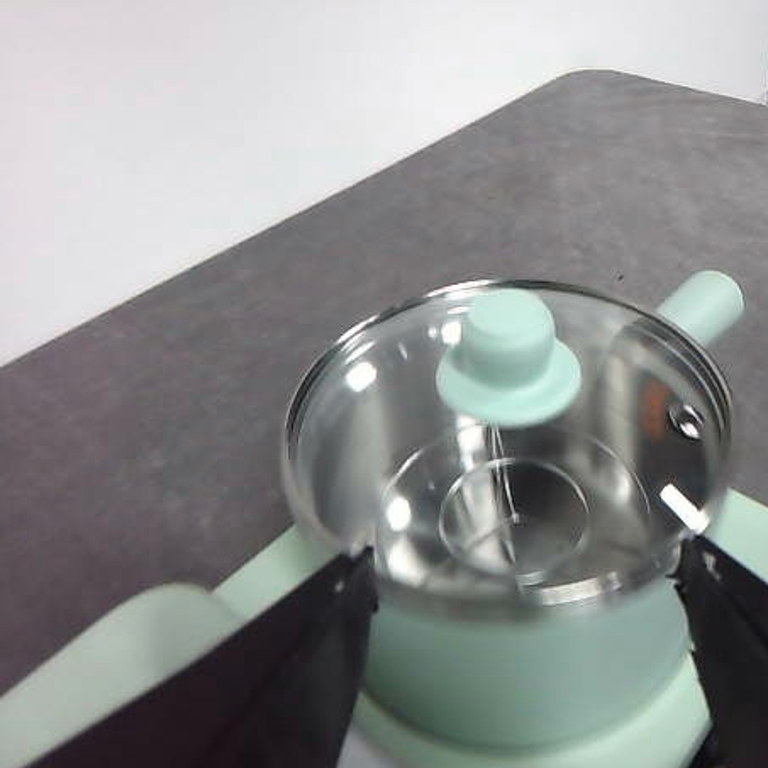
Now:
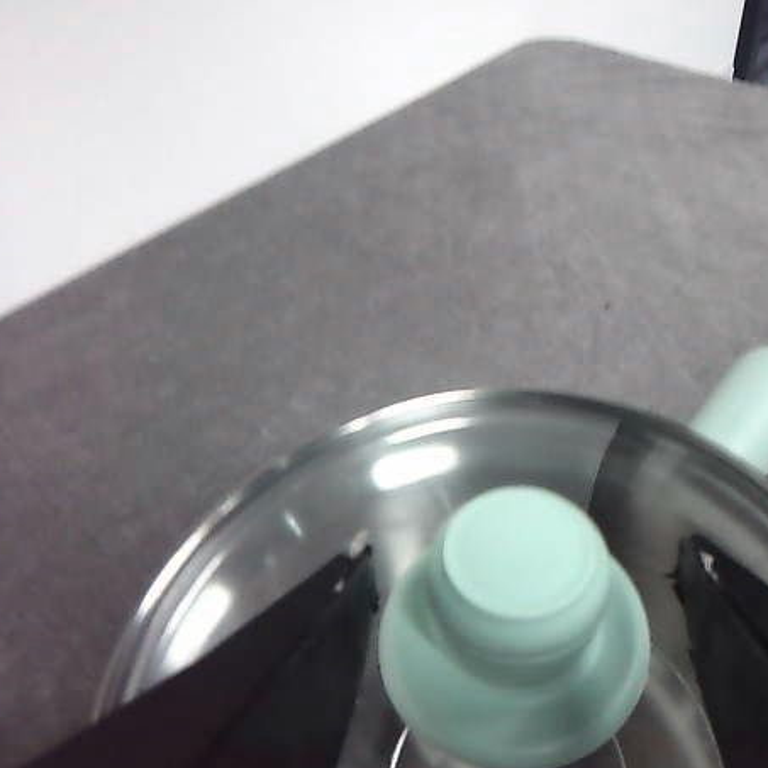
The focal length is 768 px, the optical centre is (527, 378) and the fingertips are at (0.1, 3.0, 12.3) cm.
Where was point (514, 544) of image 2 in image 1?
[506, 311]
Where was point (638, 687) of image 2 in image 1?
[573, 397]
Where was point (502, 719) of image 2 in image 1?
[498, 400]
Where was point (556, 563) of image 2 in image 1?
[528, 320]
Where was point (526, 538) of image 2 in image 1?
[513, 309]
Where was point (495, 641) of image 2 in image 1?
[493, 353]
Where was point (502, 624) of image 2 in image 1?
[496, 339]
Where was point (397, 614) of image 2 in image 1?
[445, 363]
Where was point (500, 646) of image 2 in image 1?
[496, 355]
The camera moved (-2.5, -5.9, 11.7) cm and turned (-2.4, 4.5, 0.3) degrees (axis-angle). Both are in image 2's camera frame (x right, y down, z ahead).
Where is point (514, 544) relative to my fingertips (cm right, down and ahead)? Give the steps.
Match in image 1: (506, 311)
Lens distortion: small
Without the rotation = (506, 311) rotated by (2.4, -4.5, -0.3) degrees = (445, 278)
Shift in y = 278 - 544 = -266 px
Pixels from centre = 278 - 378 = -100 px
Depth = (focal length * move down - pixels from centre * move ahead) / shift = (768 * (-5.9) - (-100) * 11.7) / (-266) = (-4531.2 - (-1170)) / (-266) = -3361.2 / (-266) = 12.6 cm
Right of the camera = (x - centre x) * depth / focal length = (514 - 527) * 12.6 / 768 = -0.2 cm
Down from the camera = (y - centre y) * depth / focal length = (544 - 378) * 12.6 / 768 = 2.7 cm
Offset = (right, down, depth) - fingertips = (-0.2, 2.7, 12.6) - (0.1, 3.0, 12.3) = (-0.3, -0.3, 0.3) cm
Would the fingertips close on that exact spot? yes
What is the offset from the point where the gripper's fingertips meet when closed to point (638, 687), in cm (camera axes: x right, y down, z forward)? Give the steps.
Match in image 1: (573, 397)
Lens distortion: small
Without the rotation = (573, 397) rotated by (2.4, -4.5, -0.3) degrees = (513, 365)
Shift in y = 365 - 687 = -322 px
Pixels from centre = 365 - 378 = -13 px
Depth = (focal length * move down - pixels from centre * move ahead) / shift = (768 * (-5.9) - (-13) * 11.7) / (-322) = (-4531.2 - (-152.1)) / (-322) = -4379.1 / (-322) = 13.6 cm
Right of the camera = (x - centre x) * depth / focal length = (638 - 527) * 13.6 / 768 = 2.0 cm
Down from the camera = (y - centre y) * depth / focal length = (687 - 378) * 13.6 / 768 = 5.5 cm
Offset = (right, down, depth) - fingertips = (2.0, 5.5, 13.6) - (0.1, 3.0, 12.3) = (1.9, 2.5, 1.3) cm
Would the fingertips close on that exact spot? no
